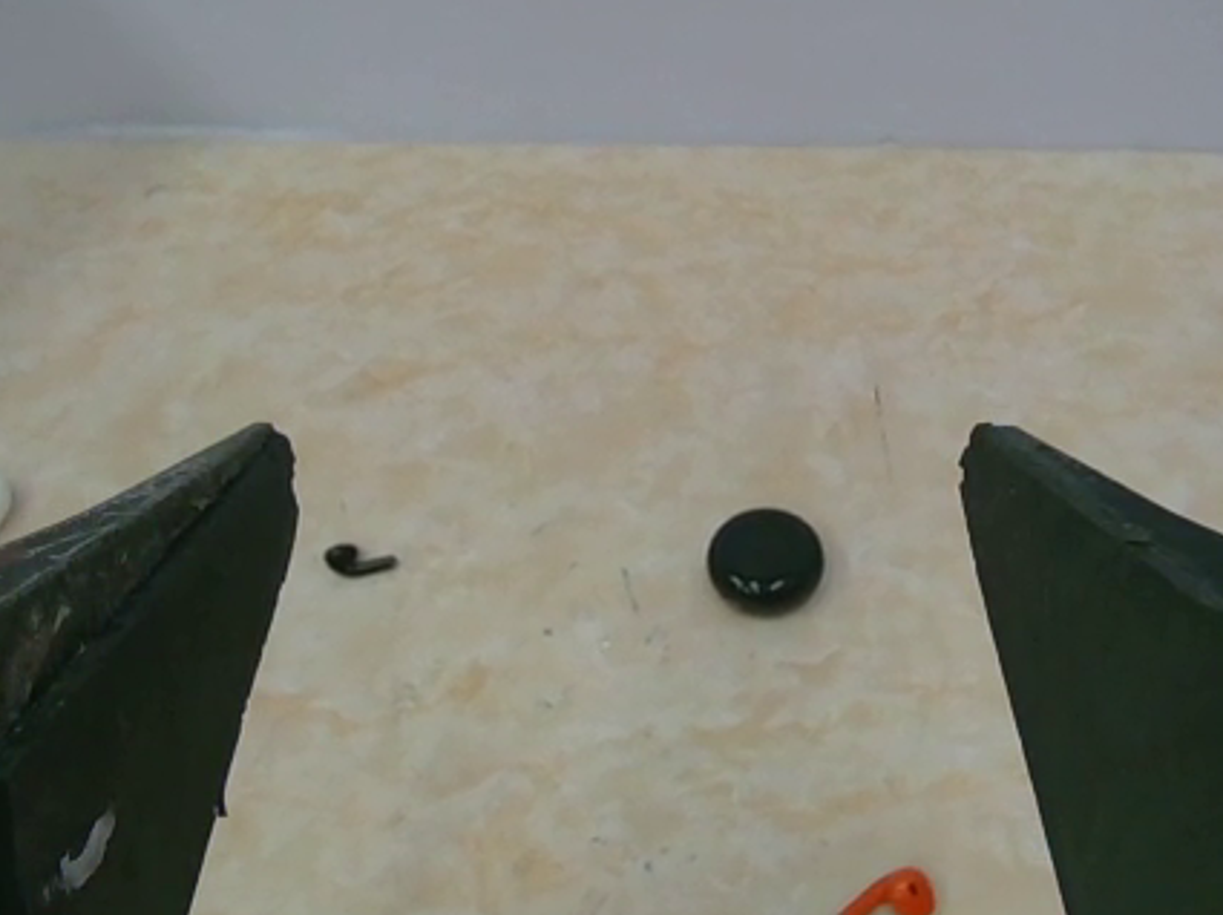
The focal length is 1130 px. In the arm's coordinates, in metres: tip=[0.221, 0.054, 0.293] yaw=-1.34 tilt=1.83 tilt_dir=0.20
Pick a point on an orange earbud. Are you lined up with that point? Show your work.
Orange earbud: at (905, 890)
Spot straight below the gripper: below the image
Gap right in the image ≈ 0.056 m
Gap up in the image ≈ 0.075 m
Image right, in the arm's axes = (cos(yaw), sin(yaw)) = (cos(-1.34), sin(-1.34)) = (0.229, -0.973)
Image up, in the arm's axes = (-sin(yaw), cos(yaw)) = (0.973, 0.229)
Move = gap right × image right + gap up × image up = 0.056 × (0.229, -0.973) + 0.075 × (0.973, 0.229) = (0.086, -0.037) m
New position = tip + move = (0.221, 0.054) + (0.086, -0.037) = (0.307, 0.017) m
Length of the move = √(0.086² + (-0.037)²) = 0.094 m
Lined up (within 0.02 m)? 0.094 ≥ 0.02, so no
